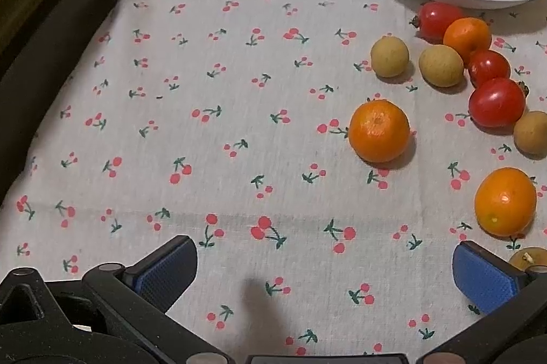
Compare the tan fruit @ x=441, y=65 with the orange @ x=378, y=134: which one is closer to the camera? The orange
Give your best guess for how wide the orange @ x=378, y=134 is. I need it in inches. Approx. 1.3 in
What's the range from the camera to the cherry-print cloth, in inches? Approx. 9.7 in
